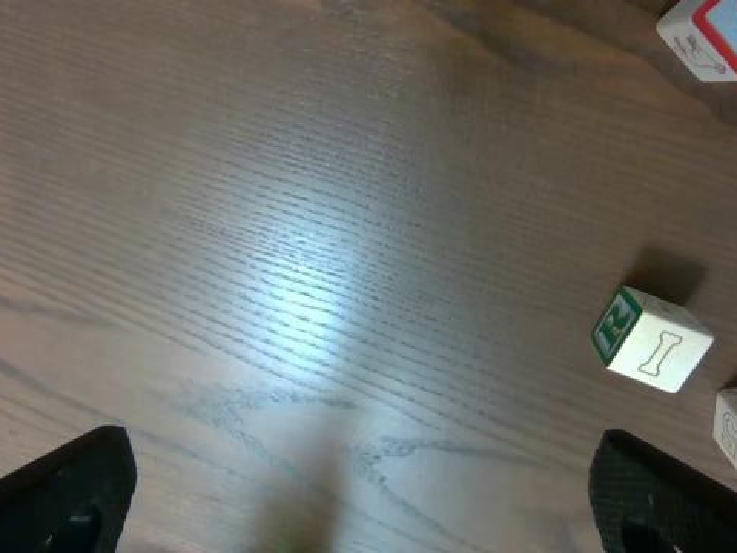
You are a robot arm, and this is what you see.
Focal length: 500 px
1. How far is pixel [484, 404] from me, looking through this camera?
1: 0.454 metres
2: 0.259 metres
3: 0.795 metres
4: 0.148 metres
2
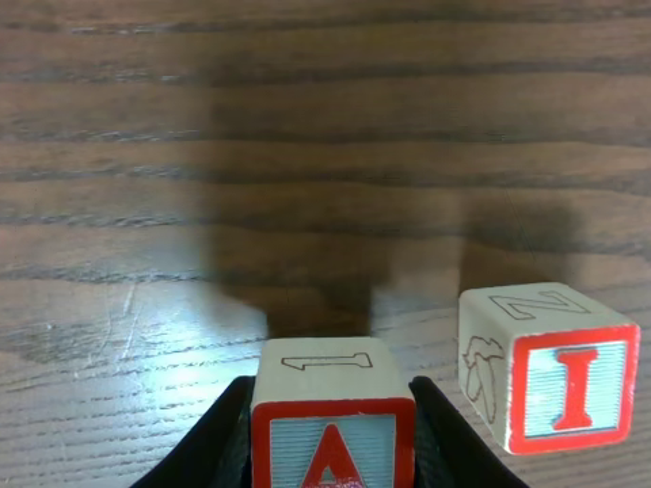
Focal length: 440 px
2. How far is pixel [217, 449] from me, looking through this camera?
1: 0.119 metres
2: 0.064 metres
2
